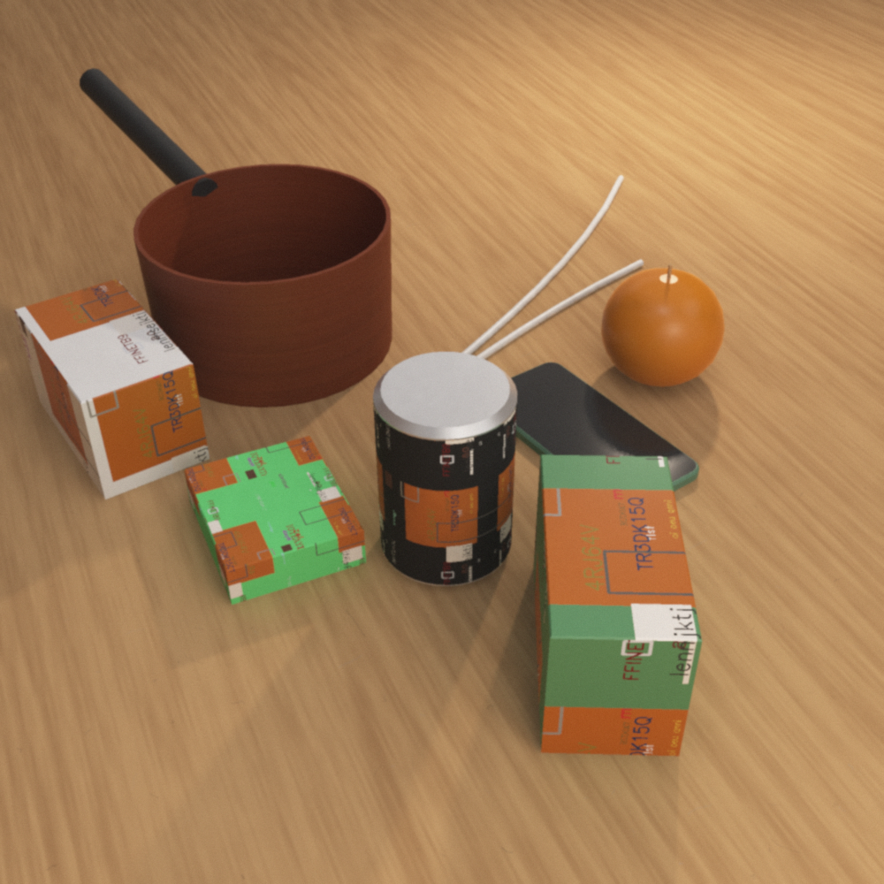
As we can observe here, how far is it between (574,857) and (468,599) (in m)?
0.160

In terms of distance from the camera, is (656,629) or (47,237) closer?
(656,629)

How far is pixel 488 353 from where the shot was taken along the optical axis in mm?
791

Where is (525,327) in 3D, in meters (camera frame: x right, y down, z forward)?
(0.060, -0.082, 0.816)

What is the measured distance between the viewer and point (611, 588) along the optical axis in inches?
19.97

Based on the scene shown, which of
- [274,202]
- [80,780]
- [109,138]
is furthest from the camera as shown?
[109,138]

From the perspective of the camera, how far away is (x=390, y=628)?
0.599m

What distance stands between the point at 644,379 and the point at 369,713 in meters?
0.307

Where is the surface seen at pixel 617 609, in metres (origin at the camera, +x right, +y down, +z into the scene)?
(0.077, 0.073, 0.497)

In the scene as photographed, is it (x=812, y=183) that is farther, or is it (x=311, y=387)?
(x=812, y=183)

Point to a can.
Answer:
[445,467]

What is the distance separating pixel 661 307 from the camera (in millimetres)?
718

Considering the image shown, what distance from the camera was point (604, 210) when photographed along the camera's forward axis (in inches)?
37.63

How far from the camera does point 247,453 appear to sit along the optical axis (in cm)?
67.1

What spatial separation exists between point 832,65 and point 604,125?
305 mm

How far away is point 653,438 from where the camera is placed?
0.709 metres

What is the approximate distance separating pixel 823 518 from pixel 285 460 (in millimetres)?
317

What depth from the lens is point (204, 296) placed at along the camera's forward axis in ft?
2.298
